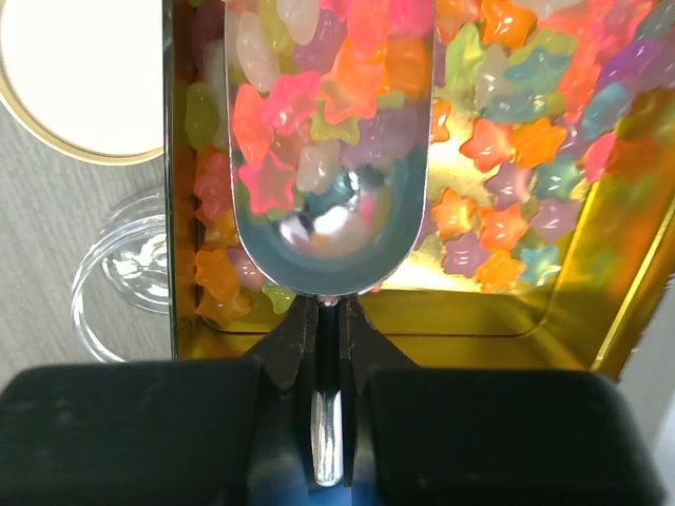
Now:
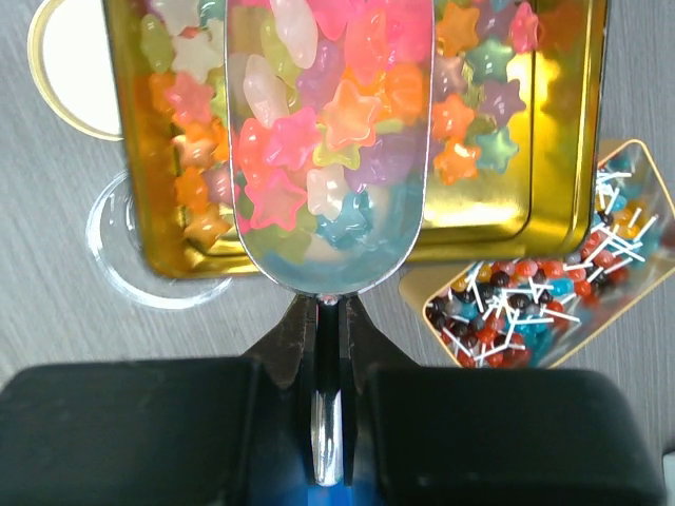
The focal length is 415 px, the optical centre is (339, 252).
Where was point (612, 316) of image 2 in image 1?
hidden
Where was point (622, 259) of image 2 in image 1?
hidden
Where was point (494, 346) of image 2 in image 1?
hidden
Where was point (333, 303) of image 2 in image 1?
moved
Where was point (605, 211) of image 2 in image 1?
hidden
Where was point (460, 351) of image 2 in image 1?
hidden
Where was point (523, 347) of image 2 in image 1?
hidden
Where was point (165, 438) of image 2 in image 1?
on the gripper
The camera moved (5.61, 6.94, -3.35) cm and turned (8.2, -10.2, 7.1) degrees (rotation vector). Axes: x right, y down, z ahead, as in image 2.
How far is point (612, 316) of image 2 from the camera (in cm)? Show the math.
Same point in image 1: hidden, so can't triangulate
Estimated depth ≈ 31.5 cm
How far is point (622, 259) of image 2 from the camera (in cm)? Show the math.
Same point in image 1: hidden, so can't triangulate
Estimated depth ≈ 32.8 cm
